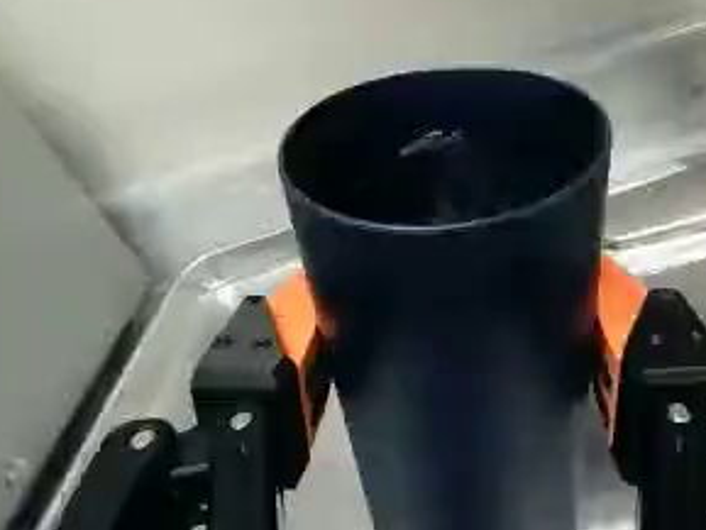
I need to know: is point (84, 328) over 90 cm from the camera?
No.

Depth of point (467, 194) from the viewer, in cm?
16.4

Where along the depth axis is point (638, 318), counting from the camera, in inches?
5.5

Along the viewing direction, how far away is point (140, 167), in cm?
53.7

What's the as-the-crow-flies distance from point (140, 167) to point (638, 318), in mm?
481

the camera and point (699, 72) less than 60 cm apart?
Yes.

